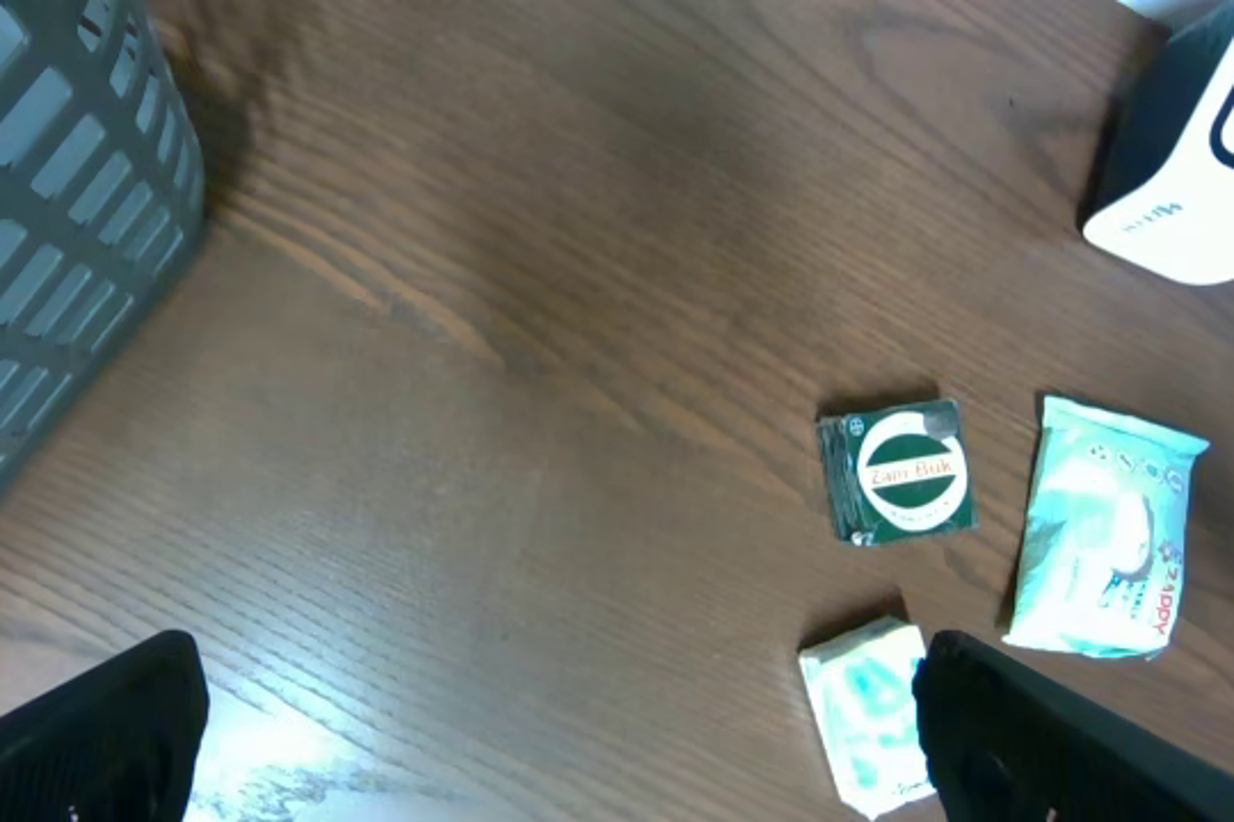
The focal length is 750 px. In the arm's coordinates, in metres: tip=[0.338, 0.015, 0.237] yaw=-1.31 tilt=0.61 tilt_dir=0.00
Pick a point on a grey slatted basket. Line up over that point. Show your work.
Grey slatted basket: at (12, 158)
Spot straight below the gripper: (454, 559)
Offset right in the image ~ -0.115 m
Offset up in the image ~ 0.102 m
Image right, in the arm's axes = (cos(yaw), sin(yaw)) = (cos(-1.31), sin(-1.31)) = (0.258, -0.966)
Image up, in the arm's axes = (-sin(yaw), cos(yaw)) = (0.966, 0.258)
Move = offset right * image right + offset up * image up = -0.115 * (0.258, -0.966) + 0.102 * (0.966, 0.258) = (0.069, 0.137) m
Goal = tip + move = (0.338, 0.015) + (0.069, 0.137) = (0.407, 0.152) m
Distance to move = sqrt(0.069**2 + 0.137**2) = 0.153 m
Lined up before the move (within 0.02 m)? 0.153 >= 0.02, so no
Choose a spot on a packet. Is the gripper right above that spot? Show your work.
Packet: at (1100, 583)
Spot straight below the gripper: (454, 559)
Offset right in the image ~ 0.305 m
Offset up in the image ~ -0.011 m
Image right, in the arm's axes = (cos(yaw), sin(yaw)) = (cos(-1.31), sin(-1.31)) = (0.258, -0.966)
Image up, in the arm's axes = (-sin(yaw), cos(yaw)) = (0.966, 0.258)
Move = offset right * image right + offset up * image up = 0.305 * (0.258, -0.966) + (-0.011) * (0.966, 0.258) = (0.068, -0.297) m
Goal = tip + move = (0.338, 0.015) + (0.068, -0.297) = (0.406, -0.282) m
Distance to move = sqrt(0.068**2 + (-0.297)**2) = 0.305 m
Lined up (within 0.02 m)? 0.305 >= 0.02, so no
